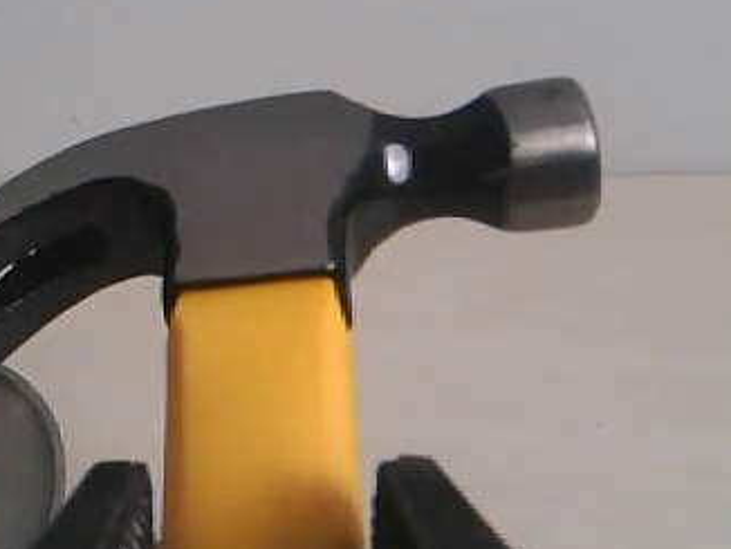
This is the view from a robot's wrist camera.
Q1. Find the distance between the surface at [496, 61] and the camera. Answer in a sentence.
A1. Seen from the camera, the surface at [496, 61] lies at a depth of 57.8 centimetres.

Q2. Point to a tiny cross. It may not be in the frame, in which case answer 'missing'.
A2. missing

